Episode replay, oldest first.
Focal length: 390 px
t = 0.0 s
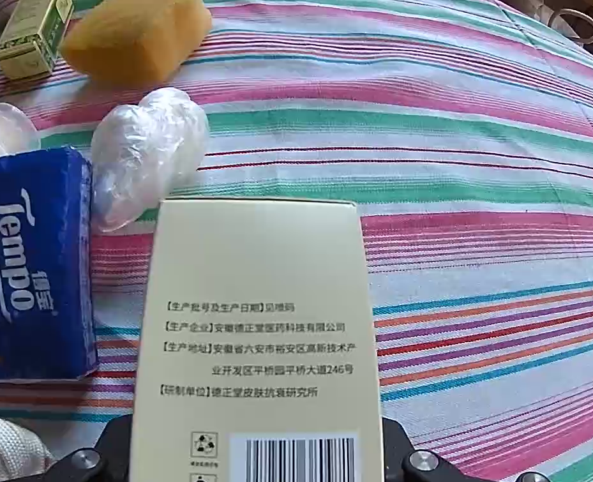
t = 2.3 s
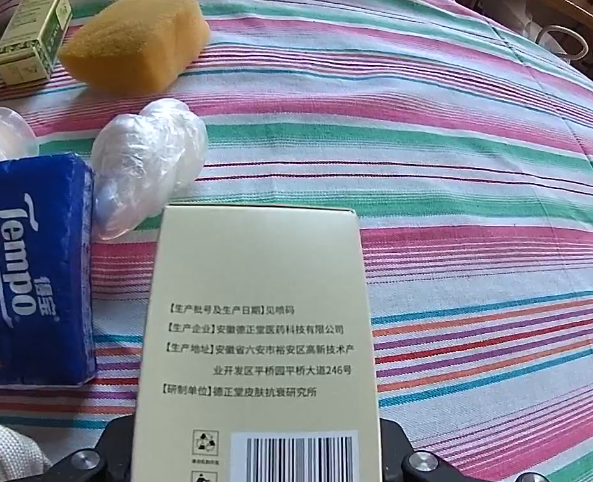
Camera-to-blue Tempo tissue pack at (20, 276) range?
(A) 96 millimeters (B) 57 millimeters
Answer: A
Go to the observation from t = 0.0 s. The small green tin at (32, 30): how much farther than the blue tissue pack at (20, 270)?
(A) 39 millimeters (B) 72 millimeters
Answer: B
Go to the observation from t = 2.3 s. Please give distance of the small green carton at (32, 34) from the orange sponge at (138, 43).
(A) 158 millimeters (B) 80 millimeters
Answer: B
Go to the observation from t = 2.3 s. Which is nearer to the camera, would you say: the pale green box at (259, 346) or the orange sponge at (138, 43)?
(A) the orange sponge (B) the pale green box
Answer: B
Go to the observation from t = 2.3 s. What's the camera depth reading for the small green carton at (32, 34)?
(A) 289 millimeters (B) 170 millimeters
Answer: B
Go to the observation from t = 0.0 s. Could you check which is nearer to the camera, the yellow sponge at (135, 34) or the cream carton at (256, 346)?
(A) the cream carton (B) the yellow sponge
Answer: A
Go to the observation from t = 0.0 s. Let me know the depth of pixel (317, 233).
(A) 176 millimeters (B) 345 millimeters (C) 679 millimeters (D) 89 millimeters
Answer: D
